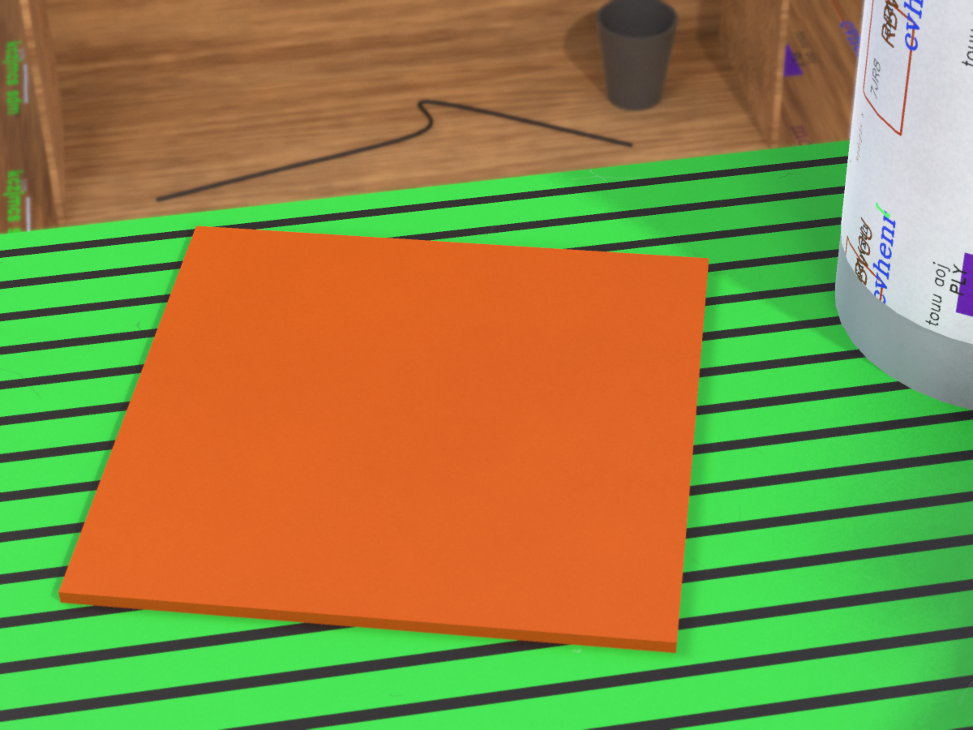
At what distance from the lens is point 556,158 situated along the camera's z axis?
6.375 feet

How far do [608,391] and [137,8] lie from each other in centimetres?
162.6

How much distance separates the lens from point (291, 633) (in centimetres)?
36.9

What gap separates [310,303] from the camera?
43.2 centimetres

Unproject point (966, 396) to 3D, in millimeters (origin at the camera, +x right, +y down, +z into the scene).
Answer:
(87, 6, 408)

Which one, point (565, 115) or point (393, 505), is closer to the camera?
point (393, 505)

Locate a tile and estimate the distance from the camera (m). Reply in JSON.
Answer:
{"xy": [409, 440], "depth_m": 0.401}

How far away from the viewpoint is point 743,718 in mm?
354

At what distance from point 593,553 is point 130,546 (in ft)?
0.258

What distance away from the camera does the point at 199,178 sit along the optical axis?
1930 mm

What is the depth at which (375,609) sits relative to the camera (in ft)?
1.213

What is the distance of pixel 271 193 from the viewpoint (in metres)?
1.911

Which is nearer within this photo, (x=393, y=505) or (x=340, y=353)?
(x=393, y=505)

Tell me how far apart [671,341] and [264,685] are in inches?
4.26

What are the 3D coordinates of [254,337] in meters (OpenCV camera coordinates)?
(-0.044, -0.005, 0.424)

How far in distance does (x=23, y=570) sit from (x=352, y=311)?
0.278ft

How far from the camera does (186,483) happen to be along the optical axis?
1.292ft
